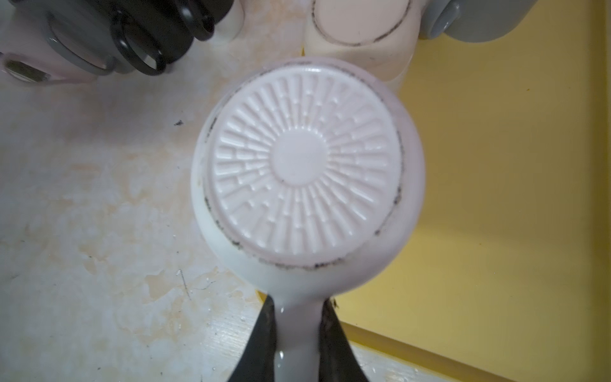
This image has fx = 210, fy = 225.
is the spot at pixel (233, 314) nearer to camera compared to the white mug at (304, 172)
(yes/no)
no

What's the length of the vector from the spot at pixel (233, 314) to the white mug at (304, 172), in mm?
212 millimetres

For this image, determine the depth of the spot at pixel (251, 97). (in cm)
8.7 centimetres

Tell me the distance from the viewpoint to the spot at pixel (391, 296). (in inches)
7.5 inches

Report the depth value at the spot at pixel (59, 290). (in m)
0.289 metres

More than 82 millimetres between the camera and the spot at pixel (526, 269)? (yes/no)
yes

